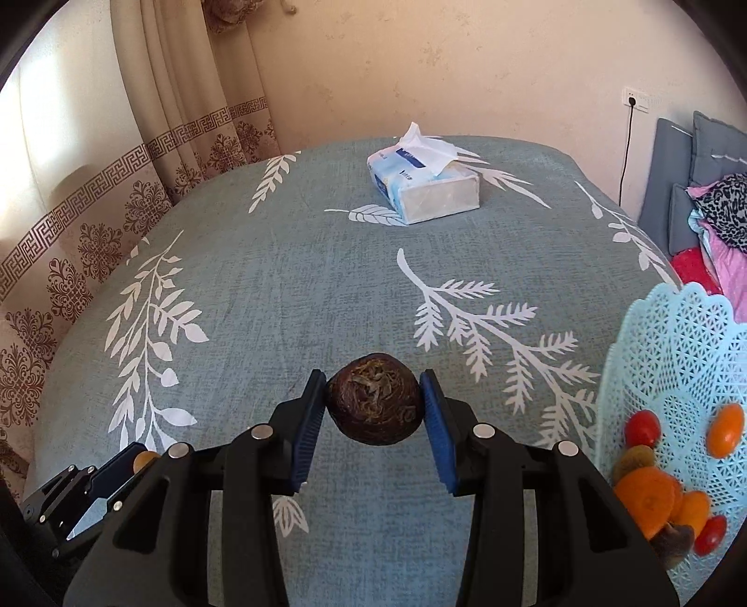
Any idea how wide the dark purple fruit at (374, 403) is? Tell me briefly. The true width of the dark purple fruit at (374, 403) is 3.6 centimetres.
